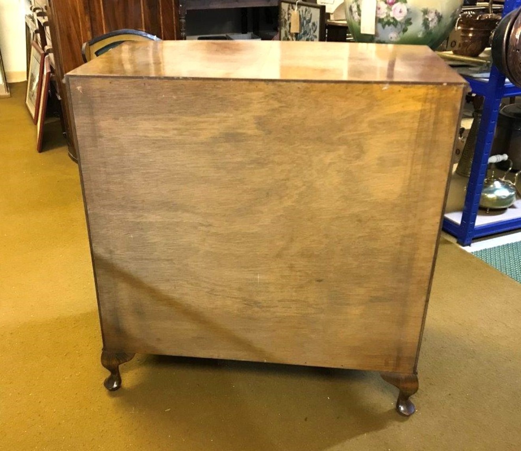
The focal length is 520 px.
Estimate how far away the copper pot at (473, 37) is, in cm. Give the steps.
Opposite edges: (457, 21), (499, 21)
Actual span: about 14.5 cm
Span in pixels = 499 - 457 = 42 px
Distance from the camera = focal length * actual span / span in pixels = 520 * 14.5 / 42 = 179.5 cm
